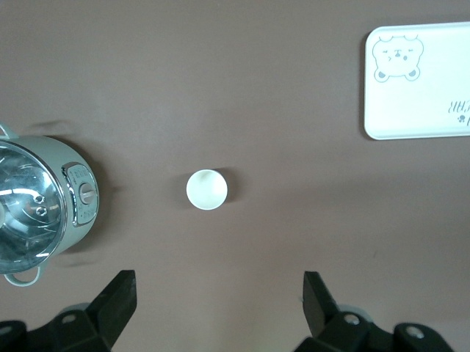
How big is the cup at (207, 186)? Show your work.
Physical size ≈ 7.7 cm
Opposite edges: (207, 169), (207, 210)
Apparent size = 210 - 169 = 41 px
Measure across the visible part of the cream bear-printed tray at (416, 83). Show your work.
Physical size ≈ 22.2 cm
Opposite edges: (417, 25), (417, 137)
Apparent size = 137 - 25 = 112 px
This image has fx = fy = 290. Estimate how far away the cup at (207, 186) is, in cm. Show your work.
Distance from the camera = focal length × physical size / apparent size = 290 × 7.7 / 41 = 54.5 cm
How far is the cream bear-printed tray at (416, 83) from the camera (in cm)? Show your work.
Distance from the camera = focal length × physical size / apparent size = 290 × 22.2 / 112 = 57.5 cm
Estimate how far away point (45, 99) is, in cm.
59.2
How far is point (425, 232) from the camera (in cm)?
62.9
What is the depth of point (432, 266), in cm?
64.1
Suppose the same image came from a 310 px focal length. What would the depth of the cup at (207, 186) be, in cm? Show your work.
Distance from the camera = focal length × physical size / apparent size = 310 × 7.7 / 41 = 58.2 cm
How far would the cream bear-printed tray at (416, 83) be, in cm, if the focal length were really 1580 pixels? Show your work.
Distance from the camera = focal length × physical size / apparent size = 1580 × 22.2 / 112 = 313.2 cm
